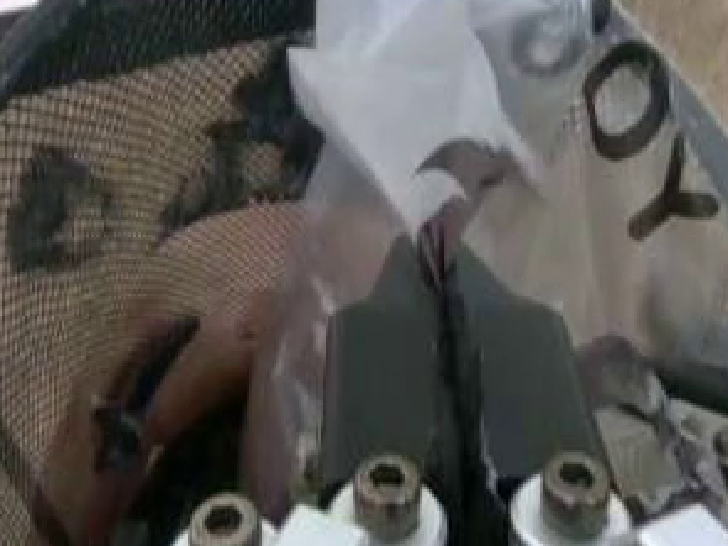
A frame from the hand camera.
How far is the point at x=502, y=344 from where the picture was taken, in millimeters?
Roughly 113 mm.
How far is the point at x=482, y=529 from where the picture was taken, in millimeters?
Roughly 96 mm.
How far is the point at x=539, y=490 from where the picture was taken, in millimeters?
Roughly 91 mm.
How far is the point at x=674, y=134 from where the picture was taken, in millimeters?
Roughly 237 mm.
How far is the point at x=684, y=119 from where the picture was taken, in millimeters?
Roughly 235 mm.
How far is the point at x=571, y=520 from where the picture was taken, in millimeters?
Roughly 86 mm.
